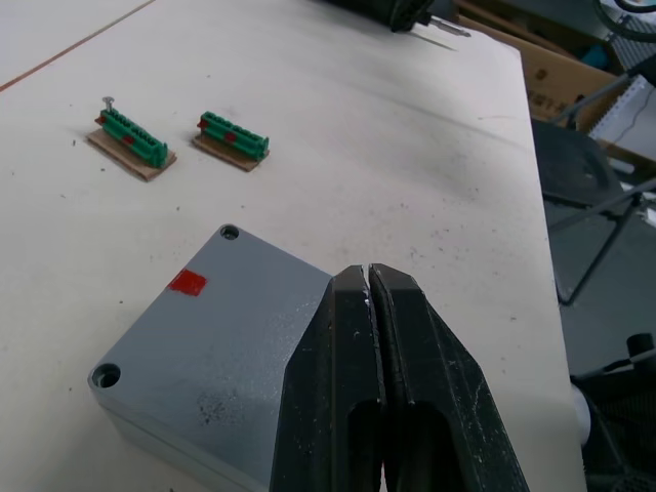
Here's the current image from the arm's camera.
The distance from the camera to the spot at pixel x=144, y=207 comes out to 23cm.
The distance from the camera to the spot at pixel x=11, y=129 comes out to 24cm.
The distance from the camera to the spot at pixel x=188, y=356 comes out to 13cm.
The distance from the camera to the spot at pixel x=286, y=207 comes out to 26cm.
